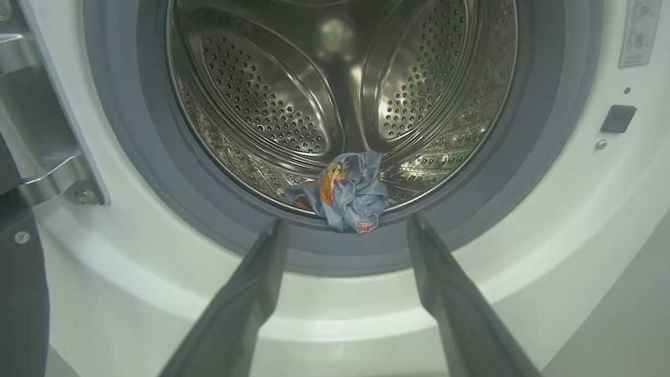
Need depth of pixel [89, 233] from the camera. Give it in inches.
10.3 inches.

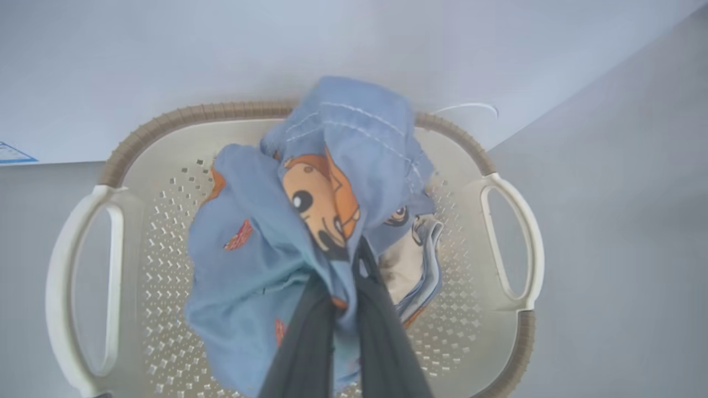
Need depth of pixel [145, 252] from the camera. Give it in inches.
7.7 inches.

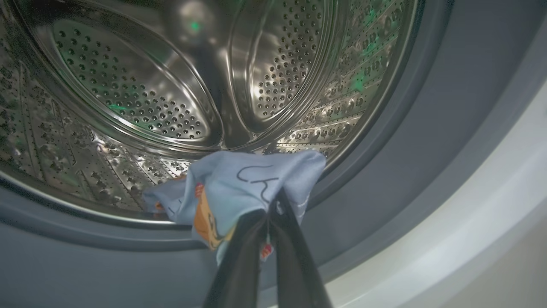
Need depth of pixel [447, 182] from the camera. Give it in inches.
4.8 inches.

